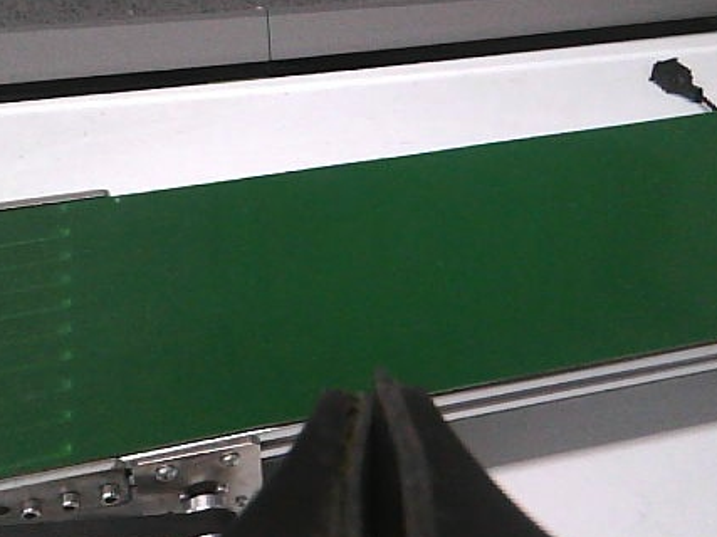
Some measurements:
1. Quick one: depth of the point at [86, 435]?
0.322 metres
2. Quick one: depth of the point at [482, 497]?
0.085 metres
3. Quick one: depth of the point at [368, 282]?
0.378 metres
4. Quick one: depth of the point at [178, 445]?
0.320 metres
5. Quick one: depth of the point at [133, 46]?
0.563 metres
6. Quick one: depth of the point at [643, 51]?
0.633 metres
